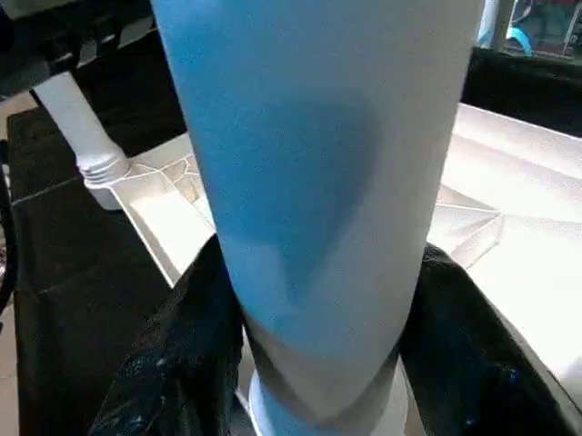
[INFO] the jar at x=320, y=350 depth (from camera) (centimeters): no jar in this image
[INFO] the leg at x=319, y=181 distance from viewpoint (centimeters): 5.2
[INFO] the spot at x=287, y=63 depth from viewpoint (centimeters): 4.3
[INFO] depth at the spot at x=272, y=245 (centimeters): 6.0
